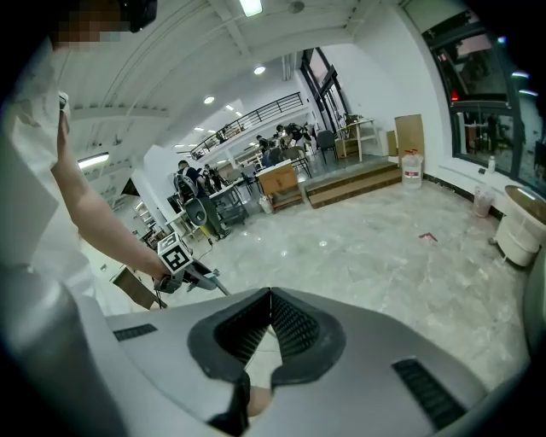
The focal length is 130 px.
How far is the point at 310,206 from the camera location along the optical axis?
6.564 feet

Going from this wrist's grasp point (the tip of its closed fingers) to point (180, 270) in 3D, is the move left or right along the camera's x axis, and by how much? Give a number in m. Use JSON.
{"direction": "left", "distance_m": 0.222}

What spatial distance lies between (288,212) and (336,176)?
111.5 cm

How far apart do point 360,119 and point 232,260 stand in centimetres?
331.0

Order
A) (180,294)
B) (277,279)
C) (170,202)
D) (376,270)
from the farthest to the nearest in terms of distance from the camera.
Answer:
(170,202) → (180,294) → (277,279) → (376,270)

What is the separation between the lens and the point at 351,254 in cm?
97.8

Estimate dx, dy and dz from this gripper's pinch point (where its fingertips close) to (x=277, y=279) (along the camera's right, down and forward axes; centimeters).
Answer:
(5.2, 48.5, 97.9)

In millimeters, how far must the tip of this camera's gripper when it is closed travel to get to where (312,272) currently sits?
1034

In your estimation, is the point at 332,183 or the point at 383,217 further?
the point at 332,183

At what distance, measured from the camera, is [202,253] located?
212.6 cm

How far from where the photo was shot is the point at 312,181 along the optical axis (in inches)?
91.10

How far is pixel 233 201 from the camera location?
2408 mm

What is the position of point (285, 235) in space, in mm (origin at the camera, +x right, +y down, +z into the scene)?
(162, 203, 1624)

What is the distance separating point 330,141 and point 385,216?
2.39 meters

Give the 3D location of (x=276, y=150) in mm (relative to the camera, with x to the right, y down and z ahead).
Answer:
(89, -1472, 2562)

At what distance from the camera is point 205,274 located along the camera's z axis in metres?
0.35

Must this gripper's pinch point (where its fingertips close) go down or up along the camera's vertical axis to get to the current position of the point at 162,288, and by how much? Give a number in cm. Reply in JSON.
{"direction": "down", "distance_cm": 12.7}

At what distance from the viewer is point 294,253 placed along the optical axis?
1.29 metres

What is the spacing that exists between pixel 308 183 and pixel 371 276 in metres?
1.96

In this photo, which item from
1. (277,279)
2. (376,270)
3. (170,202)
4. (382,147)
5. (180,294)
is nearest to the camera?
(376,270)

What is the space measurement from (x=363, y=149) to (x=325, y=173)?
145.5 cm

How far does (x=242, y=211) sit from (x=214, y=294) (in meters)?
1.71

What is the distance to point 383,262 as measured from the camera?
0.77 m

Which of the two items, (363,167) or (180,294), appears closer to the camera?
(180,294)

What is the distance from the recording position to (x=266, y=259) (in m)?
1.38

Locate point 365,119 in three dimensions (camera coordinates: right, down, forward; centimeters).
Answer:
(180.6, -195.1, 179.2)

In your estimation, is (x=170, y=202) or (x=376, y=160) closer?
(x=376, y=160)
